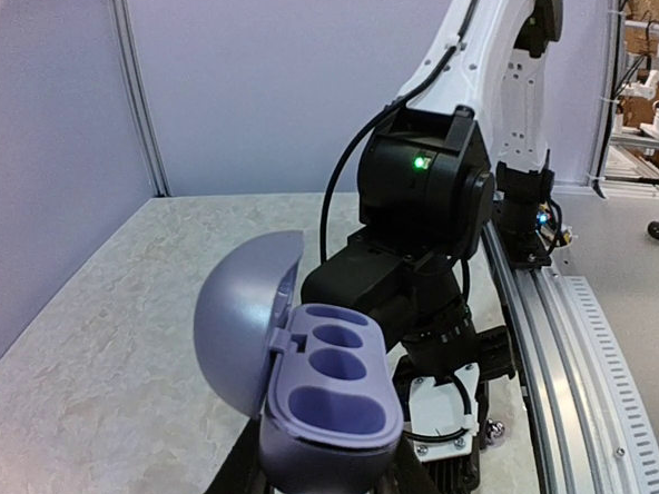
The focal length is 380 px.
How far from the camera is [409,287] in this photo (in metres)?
0.22

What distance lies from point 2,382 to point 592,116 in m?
1.14

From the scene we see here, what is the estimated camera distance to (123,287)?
1.793 ft

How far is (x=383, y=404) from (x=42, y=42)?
76.1 centimetres

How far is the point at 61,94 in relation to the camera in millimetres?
539

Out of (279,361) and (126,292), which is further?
(126,292)

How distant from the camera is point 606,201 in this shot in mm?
644

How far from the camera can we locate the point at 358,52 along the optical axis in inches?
25.89

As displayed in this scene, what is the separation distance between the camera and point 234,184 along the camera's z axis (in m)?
0.86

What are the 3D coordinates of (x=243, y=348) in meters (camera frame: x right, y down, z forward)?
(-0.018, 0.021, 0.076)

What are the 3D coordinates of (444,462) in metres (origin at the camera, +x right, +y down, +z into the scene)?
(0.072, 0.135, 0.204)

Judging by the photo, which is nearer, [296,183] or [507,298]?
[507,298]

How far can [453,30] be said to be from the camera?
23.3 cm

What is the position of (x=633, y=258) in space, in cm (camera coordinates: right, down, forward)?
(50.3, 2.3, 48.8)

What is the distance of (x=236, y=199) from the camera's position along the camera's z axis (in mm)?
778

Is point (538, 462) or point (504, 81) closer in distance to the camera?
point (538, 462)

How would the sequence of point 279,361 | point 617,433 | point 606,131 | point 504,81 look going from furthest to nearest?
point 606,131
point 504,81
point 617,433
point 279,361

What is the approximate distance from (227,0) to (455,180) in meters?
0.68

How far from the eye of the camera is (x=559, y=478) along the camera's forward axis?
25.5 centimetres

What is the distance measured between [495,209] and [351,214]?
25.5 centimetres

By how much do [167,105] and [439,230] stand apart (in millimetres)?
773

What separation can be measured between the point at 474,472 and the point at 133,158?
87.4cm

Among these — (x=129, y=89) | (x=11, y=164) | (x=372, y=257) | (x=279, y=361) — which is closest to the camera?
(x=279, y=361)
